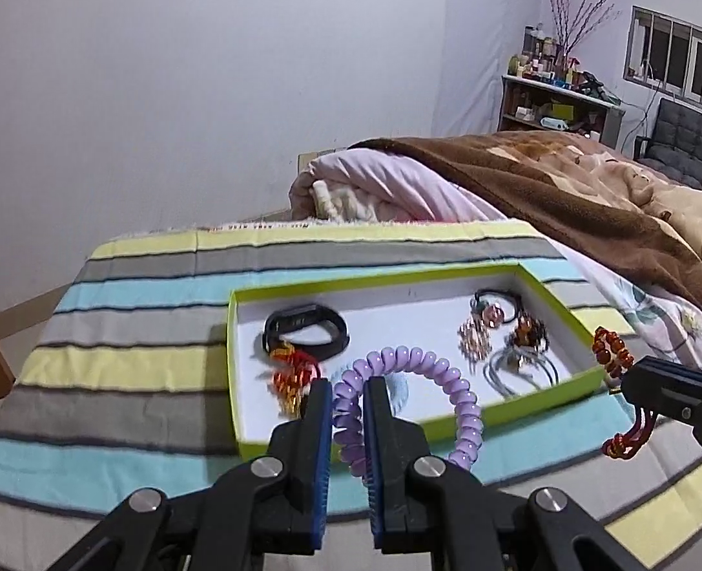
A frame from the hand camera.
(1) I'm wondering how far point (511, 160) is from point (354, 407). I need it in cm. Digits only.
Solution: 79.8
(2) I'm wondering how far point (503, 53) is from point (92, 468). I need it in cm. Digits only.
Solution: 259.2
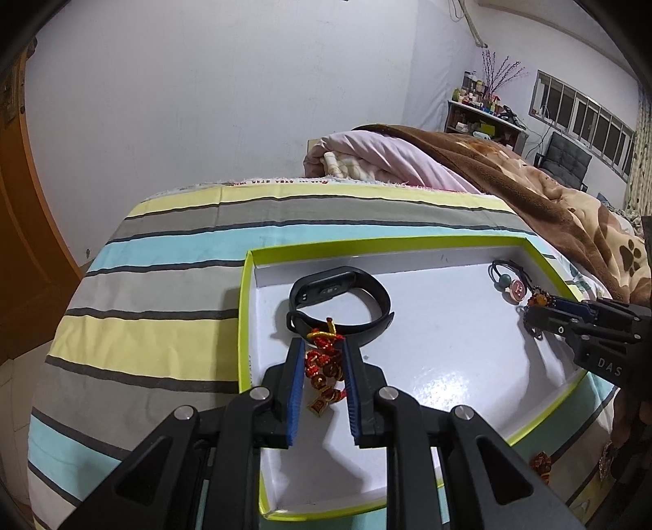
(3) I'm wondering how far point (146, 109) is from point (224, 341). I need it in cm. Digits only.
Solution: 106.1
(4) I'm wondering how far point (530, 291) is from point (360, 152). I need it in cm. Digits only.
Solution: 46.4
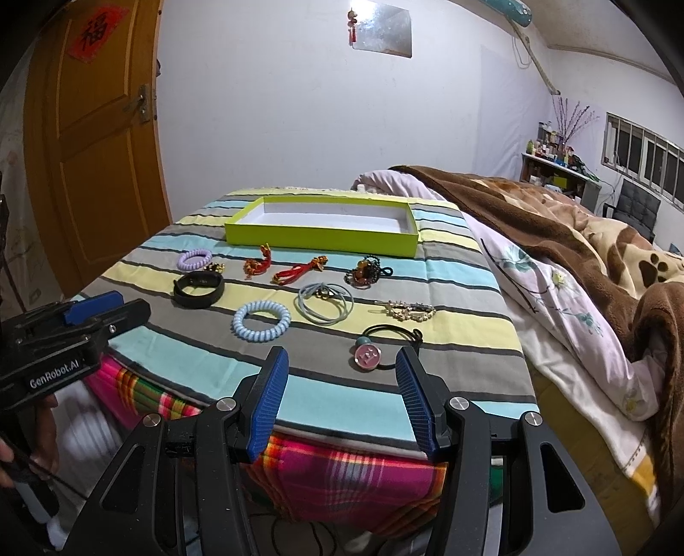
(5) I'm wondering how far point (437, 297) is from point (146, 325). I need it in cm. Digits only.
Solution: 31.5
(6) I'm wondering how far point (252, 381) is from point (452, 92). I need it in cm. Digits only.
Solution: 199.6
